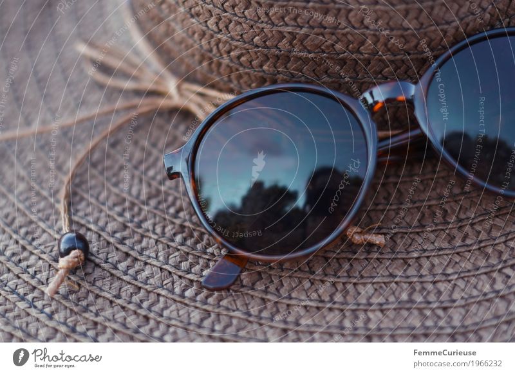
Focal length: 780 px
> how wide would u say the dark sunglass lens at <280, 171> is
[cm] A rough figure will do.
My estimate is 5 cm.
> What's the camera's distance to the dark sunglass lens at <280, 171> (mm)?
It's 224 mm away.
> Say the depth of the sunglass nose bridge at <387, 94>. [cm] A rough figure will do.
Maybe 22 cm.
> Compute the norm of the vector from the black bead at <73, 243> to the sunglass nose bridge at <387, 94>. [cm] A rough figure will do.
Somewhere around 10 cm.
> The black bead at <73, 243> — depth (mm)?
Around 229 mm.
